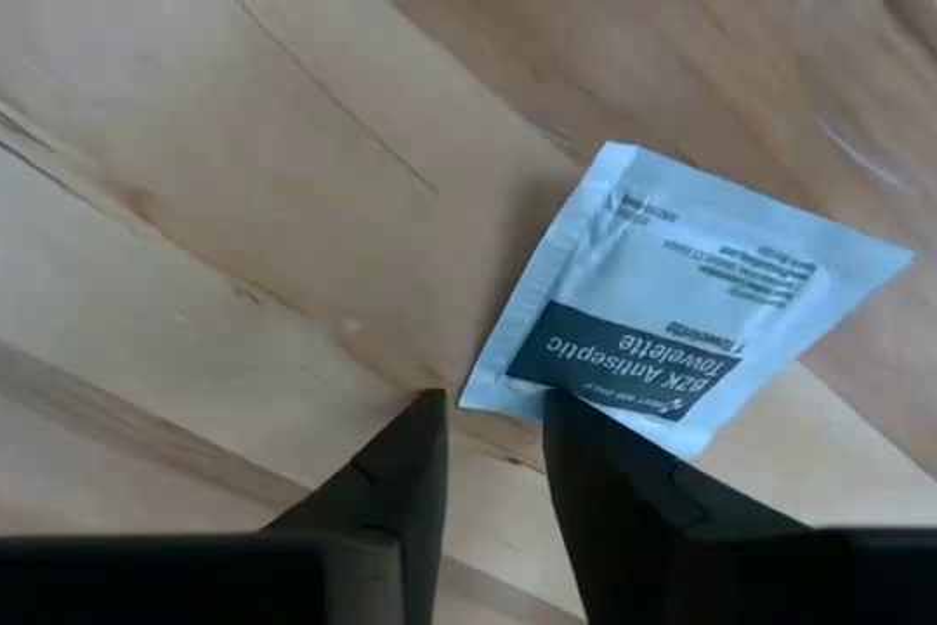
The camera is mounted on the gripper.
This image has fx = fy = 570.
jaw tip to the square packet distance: 4.1 cm.
